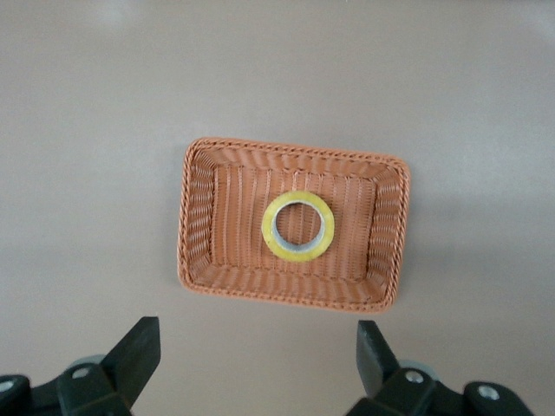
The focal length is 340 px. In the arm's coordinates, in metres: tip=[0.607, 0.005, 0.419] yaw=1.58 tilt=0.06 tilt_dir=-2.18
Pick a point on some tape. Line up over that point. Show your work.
Tape: at (286, 250)
Spot straight below the gripper: (287, 235)
Offset right in the picture ≈ 0.001 m
Offset up in the picture ≈ -0.020 m
Picture right, in the arm's axes = (cos(yaw), sin(yaw)) = (cos(1.58), sin(1.58)) = (-0.009, 1.000)
Picture up, in the arm's axes = (-sin(yaw), cos(yaw)) = (-1.000, -0.009)
Move = offset right × picture right + offset up × picture up = 0.001 × (-0.009, 1.000) + (-0.020) × (-1.000, -0.009) = (0.020, 0.001) m
New position = tip + move = (0.607, 0.005) + (0.020, 0.001) = (0.627, 0.006) m
Length of the move = √(0.020² + 0.001²) = 0.02002 m
Lined up before the move (within 0.02 m)? 0.02002 ≥ 0.02, so no
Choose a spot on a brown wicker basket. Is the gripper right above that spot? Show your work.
Brown wicker basket: at (234, 177)
Spot straight below the gripper: (287, 235)
Offset right in the picture ≈ -0.087 m
Offset up in the picture ≈ 0.101 m
Picture right, in the arm's axes = (cos(yaw), sin(yaw)) = (cos(1.58), sin(1.58)) = (-0.009, 1.000)
Picture up, in the arm's axes = (-sin(yaw), cos(yaw)) = (-1.000, -0.009)
Move = offset right × picture right + offset up × picture up = -0.087 × (-0.009, 1.000) + 0.101 × (-1.000, -0.009) = (-0.100, -0.088) m
New position = tip + move = (0.607, 0.005) + (-0.100, -0.088) = (0.507, -0.083) m
Length of the move = √((-0.100)² + (-0.088)²) = 0.133 m
Lined up (within 0.02 m)? 0.133 ≥ 0.02, so no
